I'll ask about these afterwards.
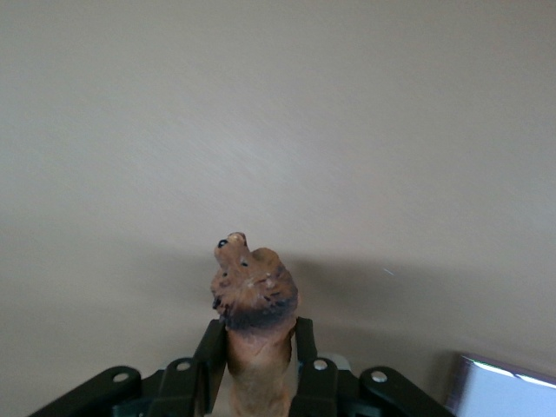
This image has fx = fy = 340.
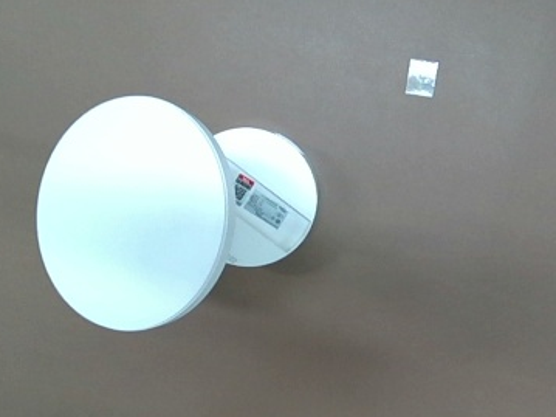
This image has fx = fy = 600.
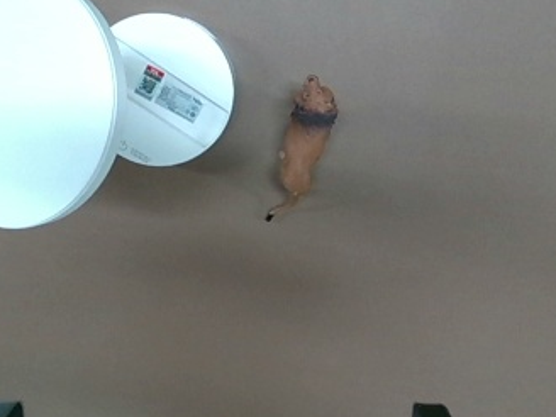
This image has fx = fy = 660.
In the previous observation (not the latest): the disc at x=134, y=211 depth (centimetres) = 29.5
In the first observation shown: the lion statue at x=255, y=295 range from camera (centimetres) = 11.6
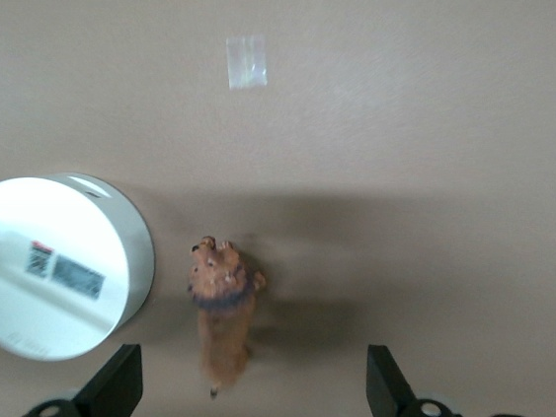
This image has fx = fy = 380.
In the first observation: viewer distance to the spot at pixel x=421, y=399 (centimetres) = 9.8
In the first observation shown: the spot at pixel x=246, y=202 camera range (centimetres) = 21.8
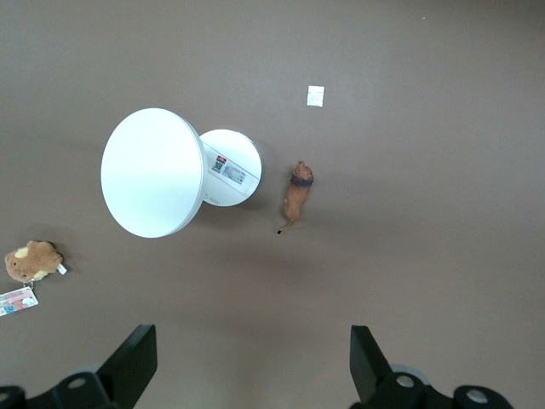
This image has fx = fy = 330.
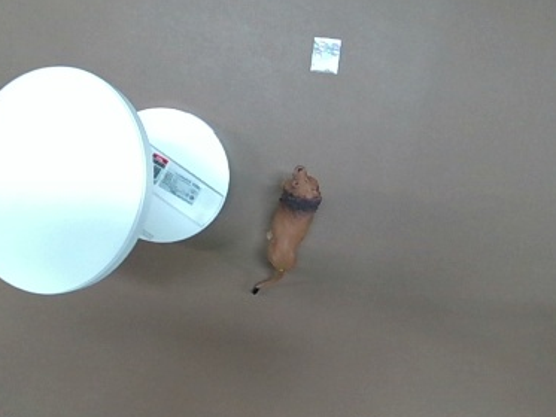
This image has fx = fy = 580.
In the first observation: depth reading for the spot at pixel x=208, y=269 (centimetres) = 21.9
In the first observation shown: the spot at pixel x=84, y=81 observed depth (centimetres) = 22.2
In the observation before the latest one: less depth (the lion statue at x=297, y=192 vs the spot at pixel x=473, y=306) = lion statue at x=297, y=192
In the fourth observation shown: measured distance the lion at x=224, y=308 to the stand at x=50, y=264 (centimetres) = 13.1
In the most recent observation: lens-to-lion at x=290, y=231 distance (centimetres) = 49.1
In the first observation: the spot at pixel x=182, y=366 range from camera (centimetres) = 11.7
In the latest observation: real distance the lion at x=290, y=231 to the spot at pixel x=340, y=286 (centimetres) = 9.8
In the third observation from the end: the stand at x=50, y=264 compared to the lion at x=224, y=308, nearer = lion
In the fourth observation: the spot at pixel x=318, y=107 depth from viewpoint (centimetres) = 23.8
